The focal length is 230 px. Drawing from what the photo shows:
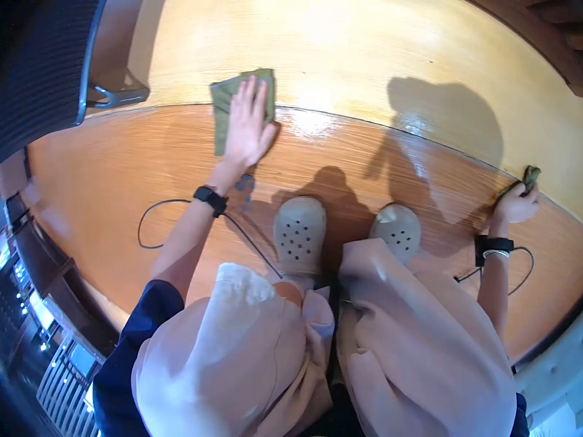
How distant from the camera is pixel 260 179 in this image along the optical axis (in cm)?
44.0

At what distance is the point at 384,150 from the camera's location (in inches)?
14.06

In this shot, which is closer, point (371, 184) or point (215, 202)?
point (215, 202)

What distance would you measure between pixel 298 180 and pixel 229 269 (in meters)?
0.290

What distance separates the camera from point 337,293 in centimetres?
43.9

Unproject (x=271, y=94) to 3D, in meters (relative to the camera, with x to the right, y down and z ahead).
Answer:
(-0.039, -0.215, 0.346)

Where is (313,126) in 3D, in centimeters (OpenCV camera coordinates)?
(3.6, -16.1, 36.7)

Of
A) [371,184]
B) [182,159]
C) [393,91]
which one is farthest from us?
[182,159]

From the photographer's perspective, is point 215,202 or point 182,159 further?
point 182,159

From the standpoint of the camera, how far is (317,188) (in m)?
0.424

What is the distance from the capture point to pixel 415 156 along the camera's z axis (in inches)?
13.58

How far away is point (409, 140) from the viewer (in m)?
0.337

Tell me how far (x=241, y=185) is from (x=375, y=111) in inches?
11.69

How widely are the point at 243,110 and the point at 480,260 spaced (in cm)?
55.8

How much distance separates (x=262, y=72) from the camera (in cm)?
32.9

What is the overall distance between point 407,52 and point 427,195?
0.271 m

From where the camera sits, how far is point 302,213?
40.4cm

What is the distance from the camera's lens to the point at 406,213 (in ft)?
1.191

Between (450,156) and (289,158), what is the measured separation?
0.305 metres

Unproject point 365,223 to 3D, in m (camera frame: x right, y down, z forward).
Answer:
(0.148, 0.010, 0.433)

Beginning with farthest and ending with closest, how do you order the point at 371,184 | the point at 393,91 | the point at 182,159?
the point at 182,159, the point at 371,184, the point at 393,91

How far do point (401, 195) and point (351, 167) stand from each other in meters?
0.110

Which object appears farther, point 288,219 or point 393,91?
point 288,219
